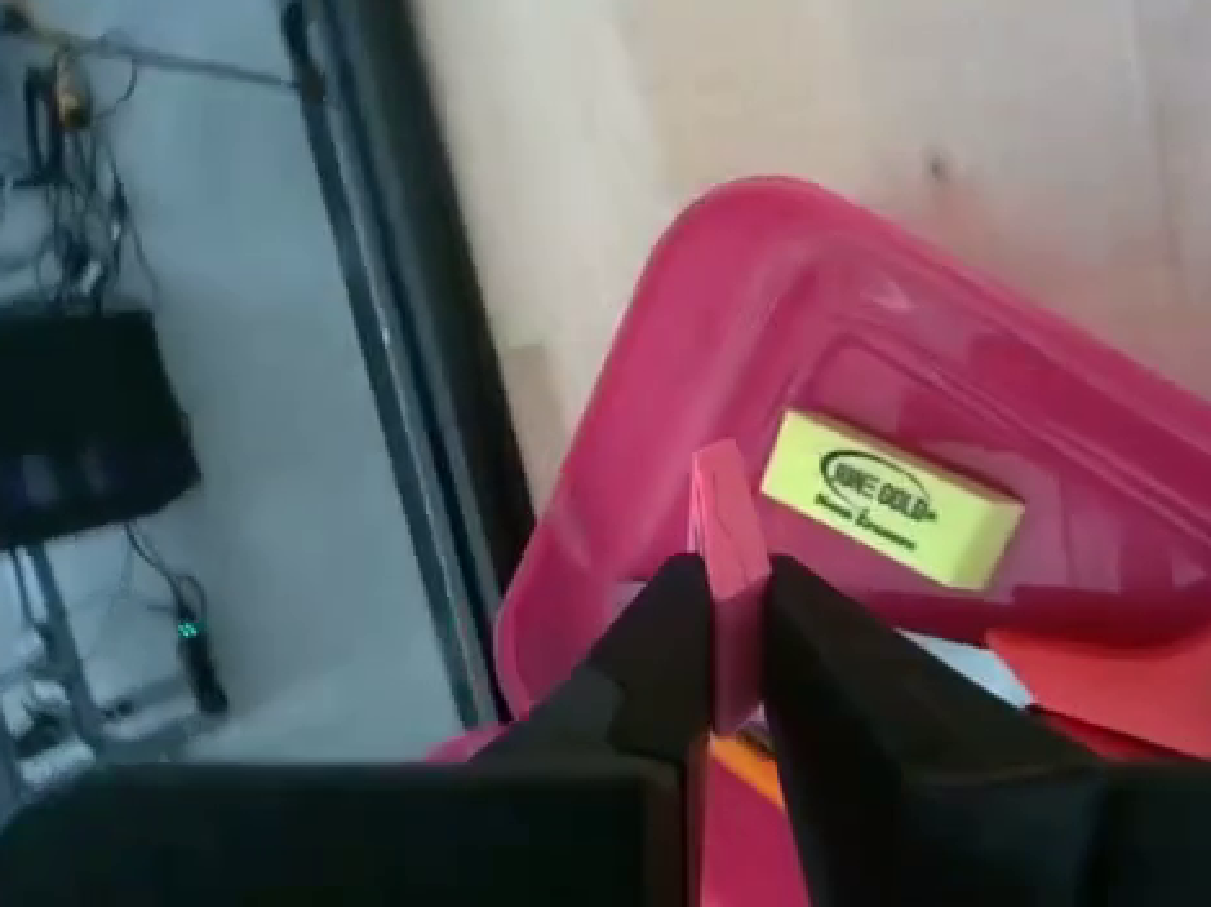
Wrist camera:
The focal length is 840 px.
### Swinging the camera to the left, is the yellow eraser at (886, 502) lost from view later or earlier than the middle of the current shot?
Earlier.

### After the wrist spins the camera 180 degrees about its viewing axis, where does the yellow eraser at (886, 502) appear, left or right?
Left.

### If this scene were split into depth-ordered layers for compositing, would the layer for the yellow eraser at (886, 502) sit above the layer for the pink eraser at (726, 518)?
No.

